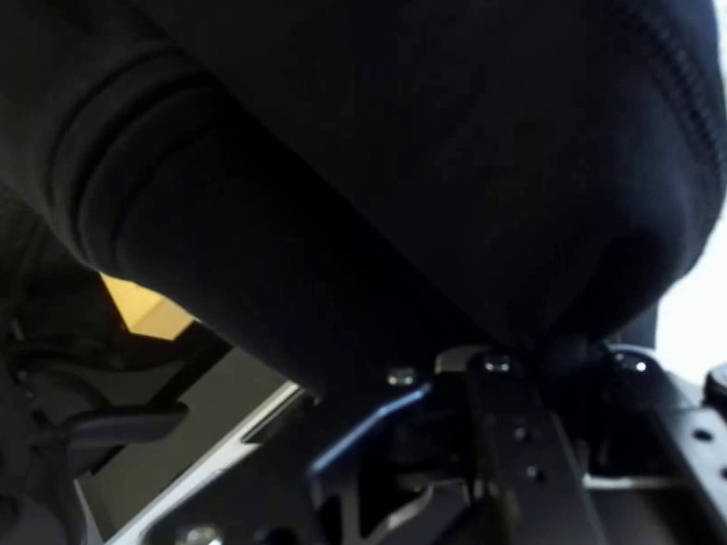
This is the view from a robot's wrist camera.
- Which has the larger distance to the camera, pixel (464, 538) or pixel (363, 400)?
[A] pixel (363, 400)
[B] pixel (464, 538)
- [A] pixel (363, 400)
- How far apart are pixel (589, 215) and pixel (464, 538) in real space, point to point?
[A] 3.0 cm
[B] 6.1 cm
[C] 12.3 cm
[D] 1.5 cm
- [B] 6.1 cm
- How much more remote from the camera is pixel (562, 304) than pixel (181, 535)?
[A] 4.0 cm
[B] 2.5 cm
[C] 1.5 cm
- [A] 4.0 cm
